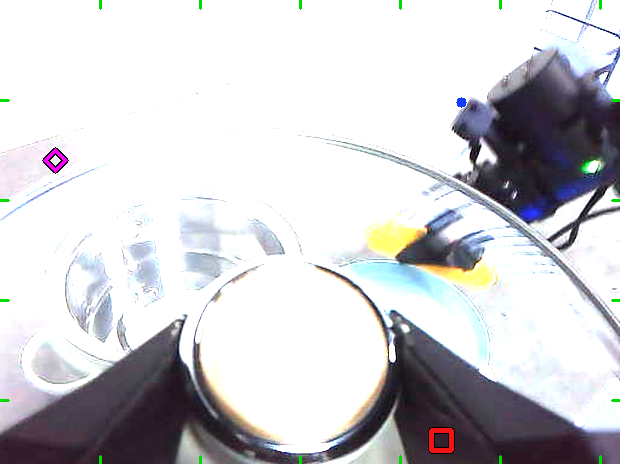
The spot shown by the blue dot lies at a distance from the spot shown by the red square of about 39.7 inches.
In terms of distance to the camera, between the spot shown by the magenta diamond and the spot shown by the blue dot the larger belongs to the spot shown by the blue dot.
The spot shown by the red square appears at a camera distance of 4.0 inches.
